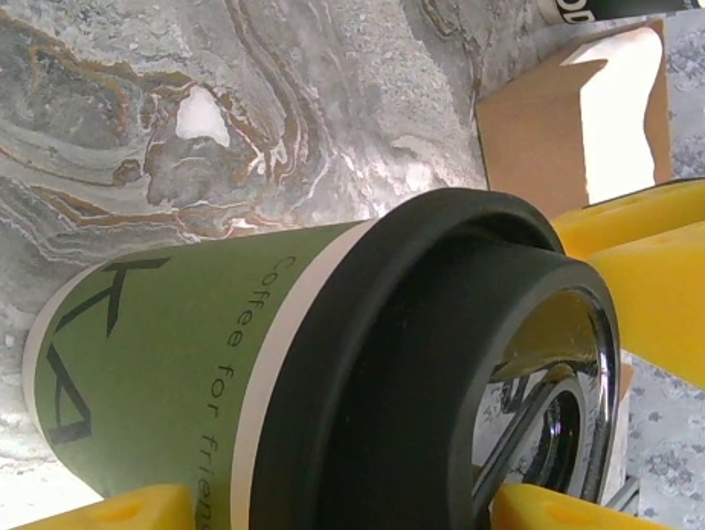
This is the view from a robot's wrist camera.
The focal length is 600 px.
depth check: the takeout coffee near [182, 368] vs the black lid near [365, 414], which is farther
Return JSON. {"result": "takeout coffee"}
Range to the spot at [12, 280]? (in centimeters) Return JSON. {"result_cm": 14.8}
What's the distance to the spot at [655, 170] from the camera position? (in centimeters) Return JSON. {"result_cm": 50.2}
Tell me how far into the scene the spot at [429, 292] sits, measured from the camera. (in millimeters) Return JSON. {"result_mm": 90}
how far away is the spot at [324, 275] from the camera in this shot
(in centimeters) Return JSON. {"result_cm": 9.2}
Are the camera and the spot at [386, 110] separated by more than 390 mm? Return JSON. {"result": false}
